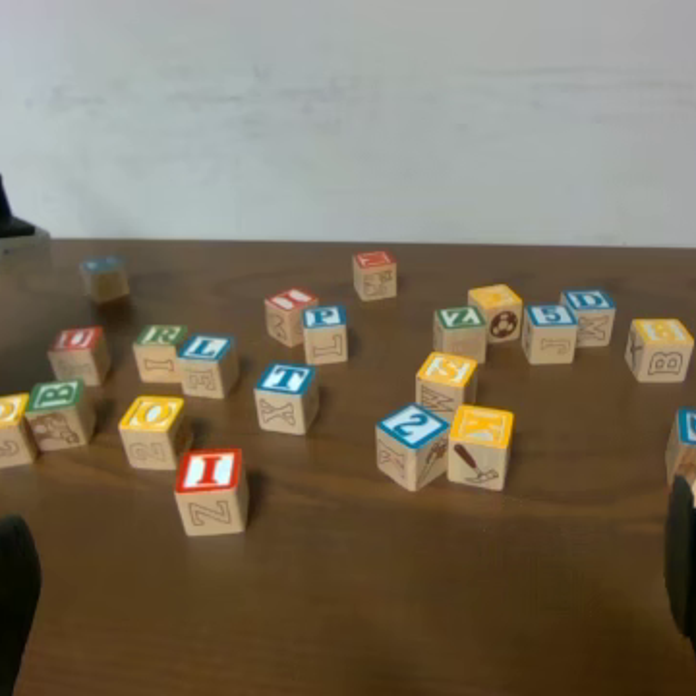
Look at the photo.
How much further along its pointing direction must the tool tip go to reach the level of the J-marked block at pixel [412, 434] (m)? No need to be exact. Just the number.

0.20

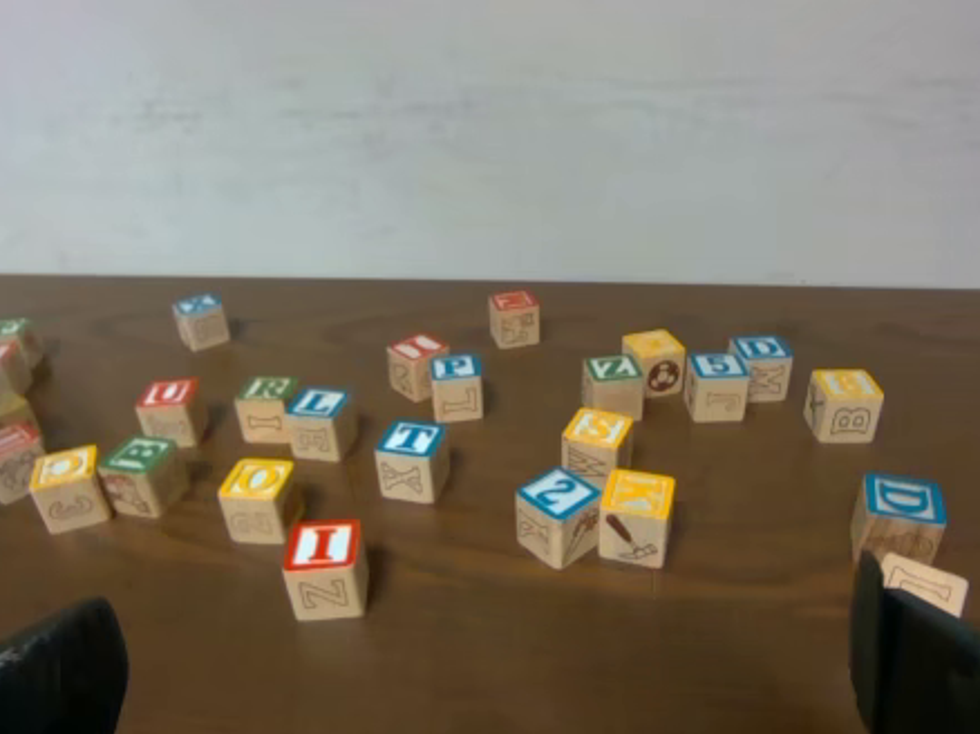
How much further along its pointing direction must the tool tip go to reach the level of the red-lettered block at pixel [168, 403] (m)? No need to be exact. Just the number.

0.30

